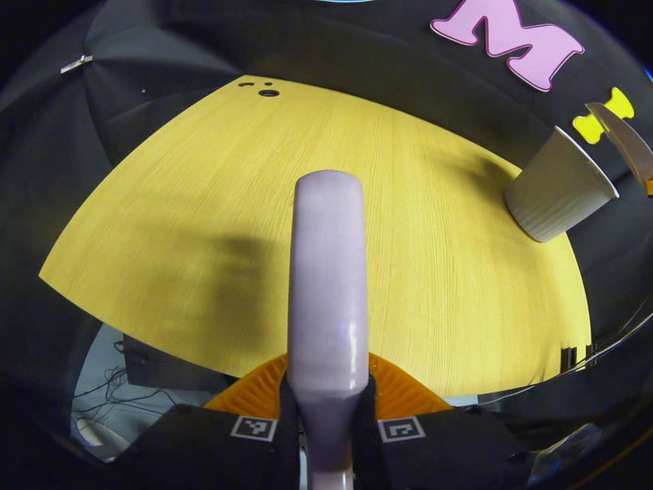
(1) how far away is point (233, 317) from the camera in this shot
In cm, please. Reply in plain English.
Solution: The distance from the camera to point (233, 317) comes out to 24.3 cm.
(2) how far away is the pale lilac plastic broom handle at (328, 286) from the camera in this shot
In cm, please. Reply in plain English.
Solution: The distance from the camera to the pale lilac plastic broom handle at (328, 286) comes out to 10.9 cm.
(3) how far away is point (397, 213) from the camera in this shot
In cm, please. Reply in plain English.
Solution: The distance from the camera to point (397, 213) comes out to 37.8 cm.
